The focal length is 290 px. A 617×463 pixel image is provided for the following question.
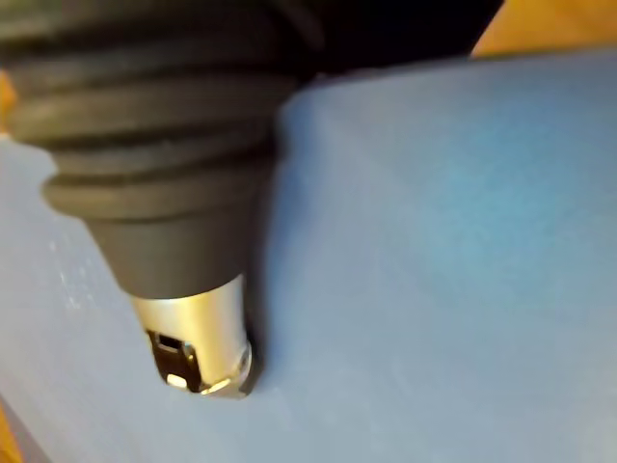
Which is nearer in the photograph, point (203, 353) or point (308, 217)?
point (203, 353)

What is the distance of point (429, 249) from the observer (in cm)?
11.7

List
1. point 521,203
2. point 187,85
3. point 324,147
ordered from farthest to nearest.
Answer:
point 324,147 > point 521,203 > point 187,85

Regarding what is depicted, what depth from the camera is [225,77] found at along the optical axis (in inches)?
2.40

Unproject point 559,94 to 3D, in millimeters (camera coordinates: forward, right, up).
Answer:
(87, 79, 46)

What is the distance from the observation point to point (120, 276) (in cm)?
8.7

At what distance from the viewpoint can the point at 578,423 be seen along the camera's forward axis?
11.2cm

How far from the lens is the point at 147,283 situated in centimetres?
8.5

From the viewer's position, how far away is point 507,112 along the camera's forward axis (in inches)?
3.69

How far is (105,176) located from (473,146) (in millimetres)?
112

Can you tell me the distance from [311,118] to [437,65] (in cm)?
4.8

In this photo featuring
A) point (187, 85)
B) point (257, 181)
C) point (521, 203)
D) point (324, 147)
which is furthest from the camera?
point (324, 147)

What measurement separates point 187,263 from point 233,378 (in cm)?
5.0

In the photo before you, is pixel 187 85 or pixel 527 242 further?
pixel 527 242

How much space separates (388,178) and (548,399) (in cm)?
11.0

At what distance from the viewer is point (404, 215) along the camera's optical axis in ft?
0.384

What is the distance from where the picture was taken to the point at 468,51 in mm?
85

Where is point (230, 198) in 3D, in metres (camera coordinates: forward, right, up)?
(0.075, -0.018, 0.012)

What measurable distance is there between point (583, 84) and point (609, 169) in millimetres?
27

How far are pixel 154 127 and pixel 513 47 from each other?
0.139 meters

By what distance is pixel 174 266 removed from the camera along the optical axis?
82 millimetres

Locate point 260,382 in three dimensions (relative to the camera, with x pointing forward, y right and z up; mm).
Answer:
(177, -24, -85)
